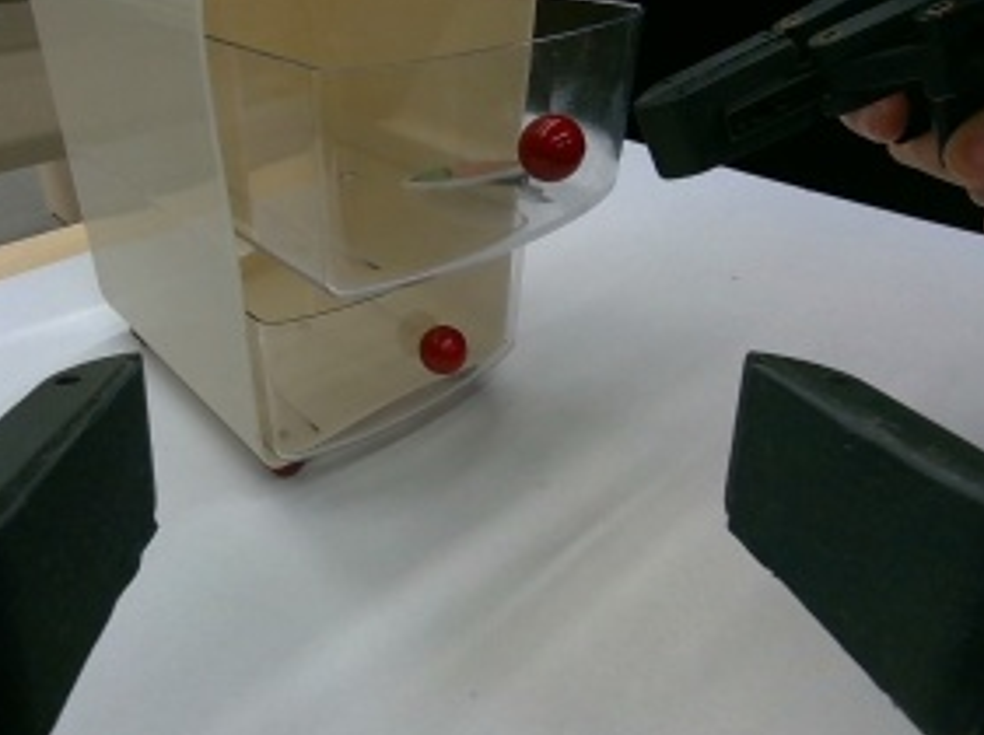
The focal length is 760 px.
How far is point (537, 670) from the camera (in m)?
0.225
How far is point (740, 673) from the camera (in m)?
0.222
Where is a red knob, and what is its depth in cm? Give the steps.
Location: (555, 141)
Edges: (551, 113), (551, 180)
Span in the image = 180 - 113 = 67 px
Real span ~ 1.7 cm
Distance = focal length * real span / span in the image = 760 * 1.7 / 67 = 19.3 cm
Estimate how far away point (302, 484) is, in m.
0.293
